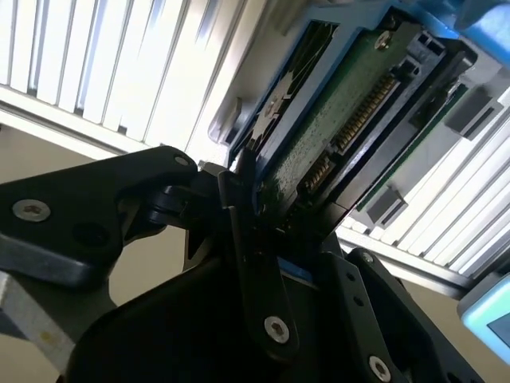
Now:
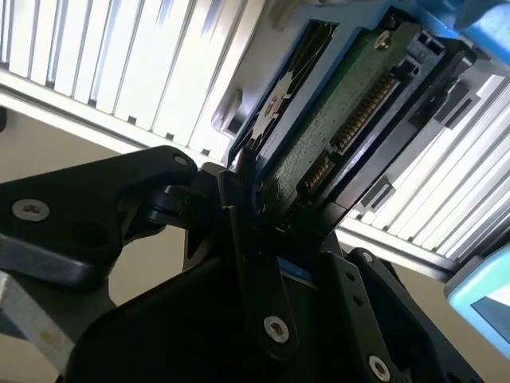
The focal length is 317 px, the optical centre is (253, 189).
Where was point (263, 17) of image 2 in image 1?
[263, 20]
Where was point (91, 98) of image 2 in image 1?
[77, 106]
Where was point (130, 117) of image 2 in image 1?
[120, 127]
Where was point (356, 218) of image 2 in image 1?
[364, 233]
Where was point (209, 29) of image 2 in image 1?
[204, 34]
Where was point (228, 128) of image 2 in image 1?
[226, 141]
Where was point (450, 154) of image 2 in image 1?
[466, 166]
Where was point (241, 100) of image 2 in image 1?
[240, 110]
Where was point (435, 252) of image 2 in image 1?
[448, 268]
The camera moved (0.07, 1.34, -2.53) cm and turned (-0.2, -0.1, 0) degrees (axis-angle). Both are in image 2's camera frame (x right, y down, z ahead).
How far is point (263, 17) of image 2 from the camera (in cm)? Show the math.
Match in image 1: (263, 20)
Lens distortion: small
Without the rotation = (263, 20) rotated by (0.2, 0.1, 0) degrees = (264, 19)
Shift in y = 19 - 17 = 2 px, too small to triangulate
Depth ≈ 27.1 cm
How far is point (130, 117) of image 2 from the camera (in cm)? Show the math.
Match in image 1: (120, 127)
Lens distortion: small
Without the rotation = (120, 127) rotated by (0.2, 0.1, 0) degrees = (121, 126)
Shift in x = 121 - 130 = -9 px, too small to triangulate
Depth ≈ 31.8 cm
